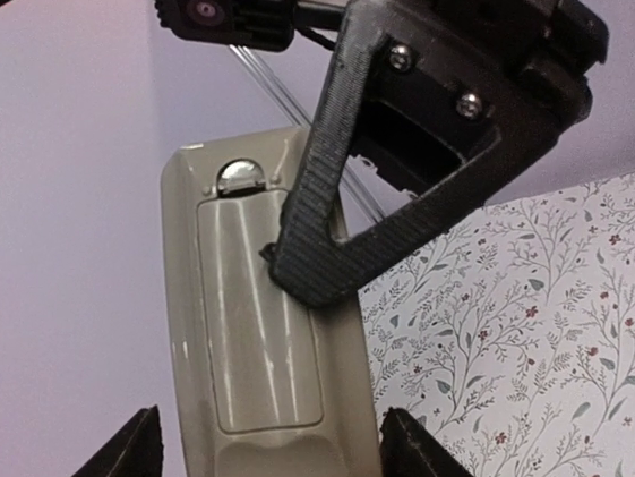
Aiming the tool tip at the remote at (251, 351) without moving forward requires 0.4 centimeters to the left and 3.0 centimeters up.
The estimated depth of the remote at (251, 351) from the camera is 8.0 centimeters.
